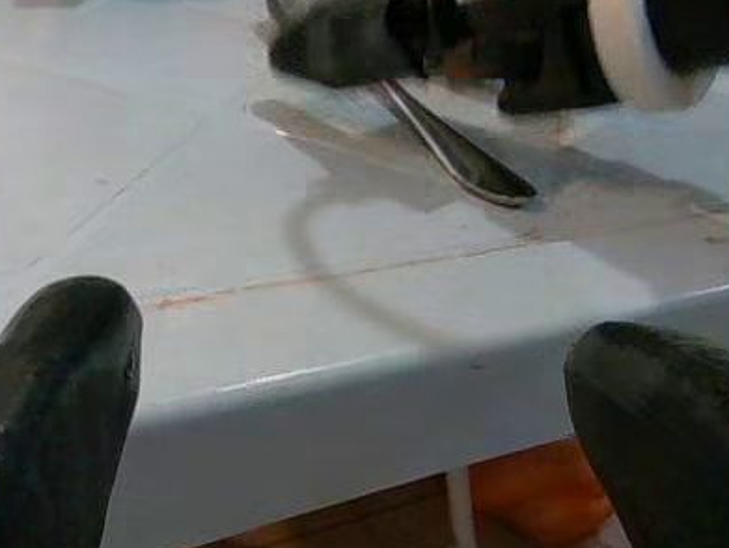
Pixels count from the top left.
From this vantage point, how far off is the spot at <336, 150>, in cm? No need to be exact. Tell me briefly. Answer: The spot at <336, 150> is at a depth of 24 centimeters.
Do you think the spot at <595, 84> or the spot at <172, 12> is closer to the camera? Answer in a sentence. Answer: In this photo, of the spot at <595, 84> and the spot at <172, 12>, the one closer to the camera is the spot at <595, 84>.
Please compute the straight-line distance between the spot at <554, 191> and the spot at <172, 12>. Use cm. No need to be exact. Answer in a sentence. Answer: The spot at <172, 12> lies at a distance from the spot at <554, 191> of about 22 centimeters.
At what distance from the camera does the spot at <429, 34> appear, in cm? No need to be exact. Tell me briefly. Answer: The spot at <429, 34> sits 24 centimeters from the camera.
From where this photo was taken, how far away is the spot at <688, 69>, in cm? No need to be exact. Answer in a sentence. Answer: The distance from the camera to the spot at <688, 69> is 20 centimeters.
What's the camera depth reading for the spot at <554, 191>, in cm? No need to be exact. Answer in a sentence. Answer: Seen from the camera, the spot at <554, 191> lies at a depth of 23 centimeters.
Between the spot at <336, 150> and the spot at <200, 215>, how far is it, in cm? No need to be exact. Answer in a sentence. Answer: In the real scene, the spot at <200, 215> and the spot at <336, 150> are separated by 6 centimeters, point to point.
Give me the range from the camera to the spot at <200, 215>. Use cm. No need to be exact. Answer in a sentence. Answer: Along the camera's viewing axis, the spot at <200, 215> is 20 centimeters out.
